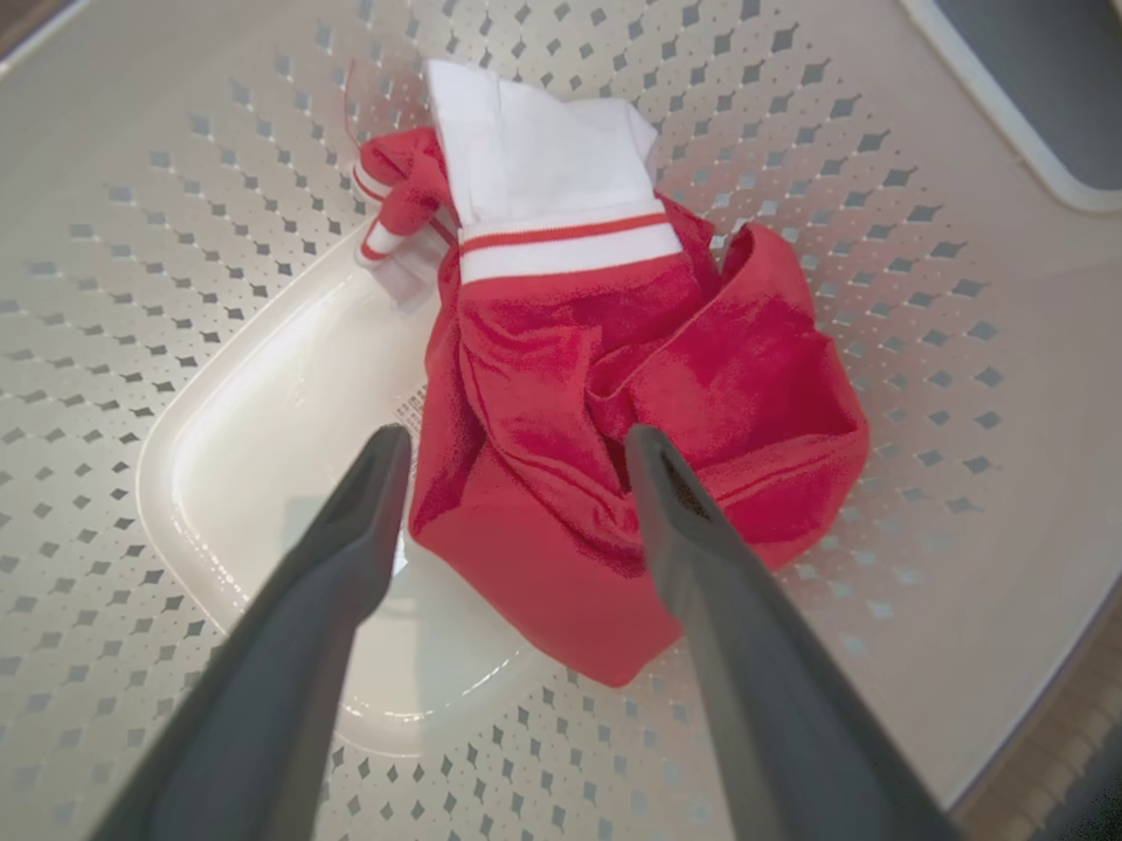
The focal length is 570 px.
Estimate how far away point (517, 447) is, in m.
0.147
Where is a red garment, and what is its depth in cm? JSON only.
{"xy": [671, 342], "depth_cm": 16.1}
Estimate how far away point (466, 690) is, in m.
0.229
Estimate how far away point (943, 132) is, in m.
0.141
